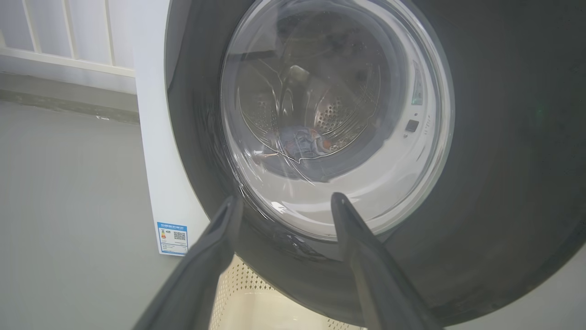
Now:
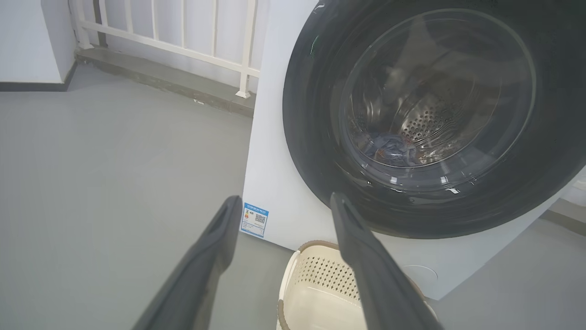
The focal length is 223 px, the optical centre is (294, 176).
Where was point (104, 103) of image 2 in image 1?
out of view
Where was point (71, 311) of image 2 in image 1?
out of view
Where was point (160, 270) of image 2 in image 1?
[65, 320]
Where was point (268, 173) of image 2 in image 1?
[175, 185]
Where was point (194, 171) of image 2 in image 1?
[101, 197]
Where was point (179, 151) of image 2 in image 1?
[81, 178]
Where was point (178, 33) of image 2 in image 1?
[66, 44]
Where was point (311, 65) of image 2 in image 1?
[186, 63]
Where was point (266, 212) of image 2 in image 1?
[184, 228]
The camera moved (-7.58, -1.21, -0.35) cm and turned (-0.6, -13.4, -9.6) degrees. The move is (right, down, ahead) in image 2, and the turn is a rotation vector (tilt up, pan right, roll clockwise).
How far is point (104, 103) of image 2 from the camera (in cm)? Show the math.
Match in image 1: out of view, so can't triangulate
Depth ≈ 110.1 cm
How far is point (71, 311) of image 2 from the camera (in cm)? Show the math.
Match in image 1: out of view, so can't triangulate
Depth ≈ 41.1 cm
